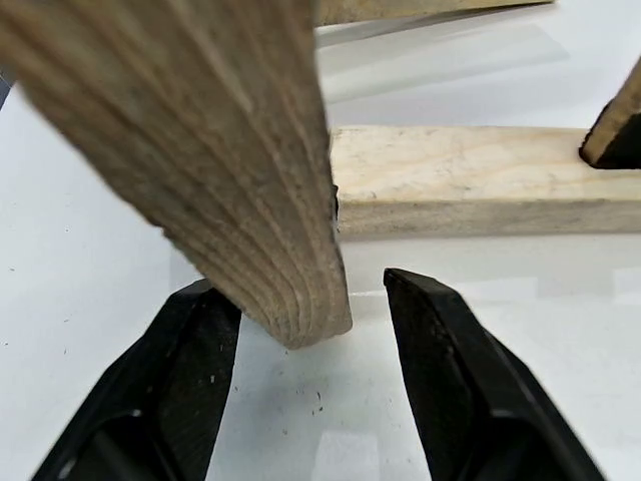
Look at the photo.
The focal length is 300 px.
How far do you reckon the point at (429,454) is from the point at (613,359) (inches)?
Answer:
Around 3.3 inches.
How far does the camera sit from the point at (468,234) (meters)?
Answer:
About 0.124 meters from the camera.
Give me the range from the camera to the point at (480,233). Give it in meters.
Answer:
Maybe 0.123 meters.
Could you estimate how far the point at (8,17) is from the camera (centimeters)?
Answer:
Maybe 3.1 centimeters.
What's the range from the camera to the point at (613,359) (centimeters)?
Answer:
10.3 centimeters or so.
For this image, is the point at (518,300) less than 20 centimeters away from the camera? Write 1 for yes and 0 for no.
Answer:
1
